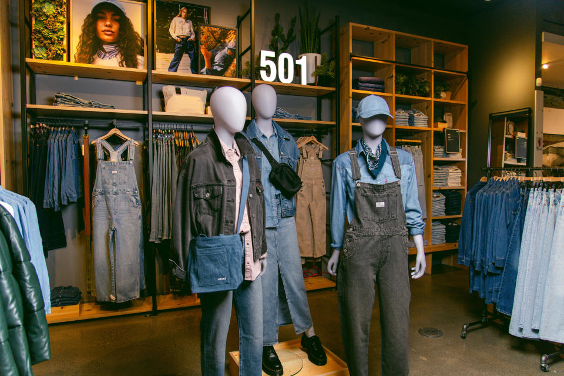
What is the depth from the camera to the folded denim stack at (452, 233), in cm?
534.4
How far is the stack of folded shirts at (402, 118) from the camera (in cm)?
499.6
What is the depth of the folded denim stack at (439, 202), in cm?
529.3
